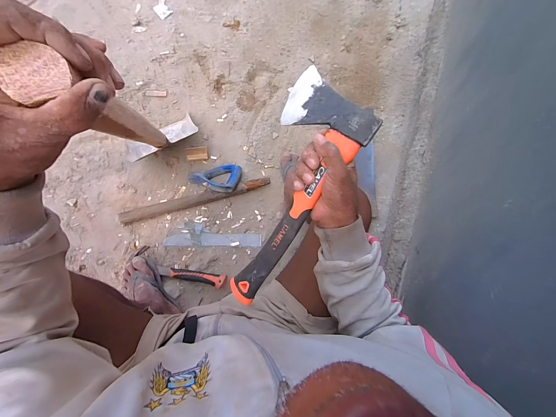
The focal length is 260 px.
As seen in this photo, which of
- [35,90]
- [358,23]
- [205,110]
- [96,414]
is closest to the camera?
[35,90]

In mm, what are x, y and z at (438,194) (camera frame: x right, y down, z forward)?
(384, -33, 629)

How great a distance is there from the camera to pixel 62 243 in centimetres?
29.4

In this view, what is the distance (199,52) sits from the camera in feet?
3.727

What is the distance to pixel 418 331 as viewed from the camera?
369 mm

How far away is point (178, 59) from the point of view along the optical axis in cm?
112.3

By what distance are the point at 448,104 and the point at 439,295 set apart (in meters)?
0.551

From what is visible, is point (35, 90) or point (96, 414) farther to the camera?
point (96, 414)

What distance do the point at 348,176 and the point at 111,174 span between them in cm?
91.3

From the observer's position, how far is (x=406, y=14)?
3.974 ft

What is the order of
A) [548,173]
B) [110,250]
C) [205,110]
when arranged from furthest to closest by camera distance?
[205,110], [110,250], [548,173]

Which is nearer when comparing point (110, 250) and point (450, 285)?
point (450, 285)

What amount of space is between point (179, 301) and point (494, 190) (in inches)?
32.59

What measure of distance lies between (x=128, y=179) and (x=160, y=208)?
0.188 metres

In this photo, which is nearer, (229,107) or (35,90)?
(35,90)

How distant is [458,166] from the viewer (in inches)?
22.50

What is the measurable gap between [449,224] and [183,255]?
753 millimetres

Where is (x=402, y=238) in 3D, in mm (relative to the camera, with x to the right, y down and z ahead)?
(344, 84, 727)

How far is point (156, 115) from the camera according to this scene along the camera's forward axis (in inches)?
40.54

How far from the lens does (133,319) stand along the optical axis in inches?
18.78

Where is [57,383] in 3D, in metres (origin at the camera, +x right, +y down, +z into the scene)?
(-0.202, 0.161, 0.241)

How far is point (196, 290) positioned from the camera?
820 millimetres

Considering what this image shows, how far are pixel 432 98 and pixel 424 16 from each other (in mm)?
626
